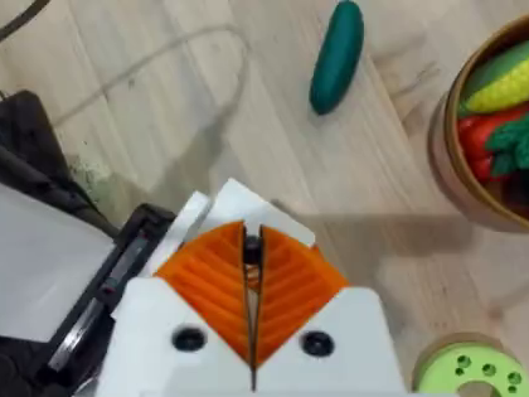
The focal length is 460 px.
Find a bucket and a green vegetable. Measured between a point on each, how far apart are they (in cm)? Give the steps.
Bucket: at (451, 143), depth ≈ 29.8 cm
Green vegetable: at (338, 56), depth ≈ 36.1 cm
Gap in the image plane ≈ 9.9 cm
Depth gap = 36.1 - 29.8 = 6.3 cm
Straight-line distance = √(gap in the image plane² + depth gap²) = √(9.9² + 6.3²) = 11.7 cm
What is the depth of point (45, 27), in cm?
43.3
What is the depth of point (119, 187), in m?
0.425
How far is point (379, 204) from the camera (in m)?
0.389
